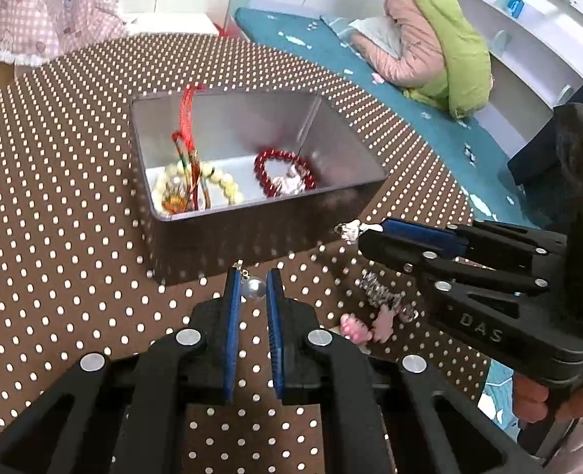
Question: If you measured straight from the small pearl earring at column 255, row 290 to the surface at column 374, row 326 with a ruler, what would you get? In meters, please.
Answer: Roughly 0.107 meters.

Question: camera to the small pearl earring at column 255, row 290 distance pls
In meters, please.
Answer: Roughly 0.126 meters.

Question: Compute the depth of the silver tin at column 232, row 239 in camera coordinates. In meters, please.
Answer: Roughly 0.154 meters.

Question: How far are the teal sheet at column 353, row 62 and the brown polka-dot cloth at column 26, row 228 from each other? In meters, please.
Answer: Roughly 1.402 meters.

